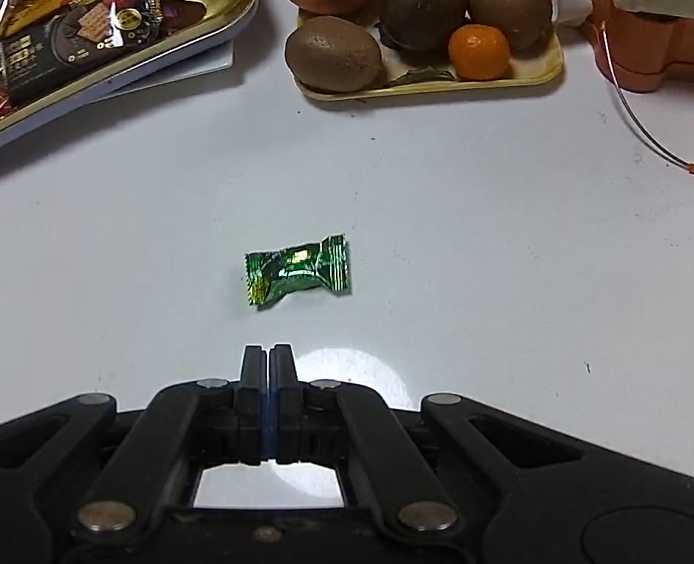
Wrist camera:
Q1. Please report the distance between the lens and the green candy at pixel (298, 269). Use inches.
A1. 11.7 in

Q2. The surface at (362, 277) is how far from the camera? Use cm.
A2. 30.6 cm

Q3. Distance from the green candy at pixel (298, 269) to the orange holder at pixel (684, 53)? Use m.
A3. 0.293 m

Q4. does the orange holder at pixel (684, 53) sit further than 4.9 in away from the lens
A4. yes

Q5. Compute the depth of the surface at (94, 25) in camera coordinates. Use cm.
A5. 33.1 cm

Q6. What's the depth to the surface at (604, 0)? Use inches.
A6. 11.5 in

